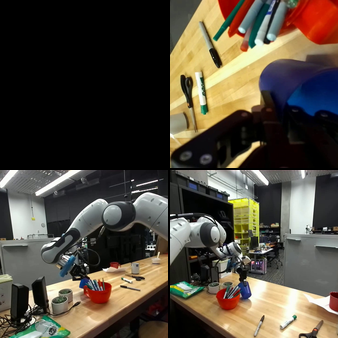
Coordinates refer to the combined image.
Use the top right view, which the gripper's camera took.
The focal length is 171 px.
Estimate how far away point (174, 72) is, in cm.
66.9
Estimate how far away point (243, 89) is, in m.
0.338
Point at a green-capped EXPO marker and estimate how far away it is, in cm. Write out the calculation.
Pixel: (201, 90)
Endpoints: (198, 72), (205, 114)
Apparent span = sqrt((205 - 198)^2 + (114 - 72)^2) = 43 px
True span ≈ 11.7 cm
Distance from the camera = focal length * true span / apparent span = 171 * 11.7 / 43 = 46.5 cm
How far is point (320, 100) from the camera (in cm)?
19.3
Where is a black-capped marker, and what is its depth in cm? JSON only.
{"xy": [210, 45], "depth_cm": 39.9}
